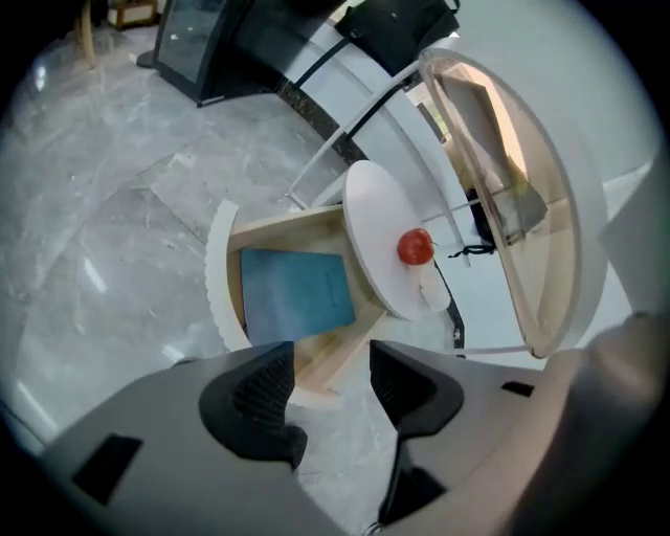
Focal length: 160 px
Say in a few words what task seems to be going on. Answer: Handling items at an open drawer
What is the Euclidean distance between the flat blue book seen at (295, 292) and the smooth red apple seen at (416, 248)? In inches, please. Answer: 10
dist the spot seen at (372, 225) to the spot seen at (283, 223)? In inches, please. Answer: 7
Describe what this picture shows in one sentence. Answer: A fisheye view from above a two-jawed gripper shows an open, pale wooden drawer holding a flat blue book, beside a round white surface with a red apple on it, over a shiny grey tiled floor.
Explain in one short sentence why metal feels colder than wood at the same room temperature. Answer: Metal conducts heat away from your skin faster than wood does.
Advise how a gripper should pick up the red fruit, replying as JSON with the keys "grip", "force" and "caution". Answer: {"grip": "close the jaws around opposite sides of the fruit", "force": "gentle but firm", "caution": "avoid bruising it or letting it roll off the surface"}
